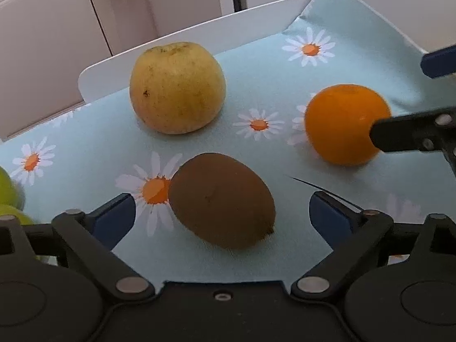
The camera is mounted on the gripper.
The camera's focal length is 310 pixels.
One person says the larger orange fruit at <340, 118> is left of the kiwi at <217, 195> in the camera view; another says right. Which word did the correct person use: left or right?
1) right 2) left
1)
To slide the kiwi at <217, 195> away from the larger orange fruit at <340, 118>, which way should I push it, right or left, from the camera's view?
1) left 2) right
1)
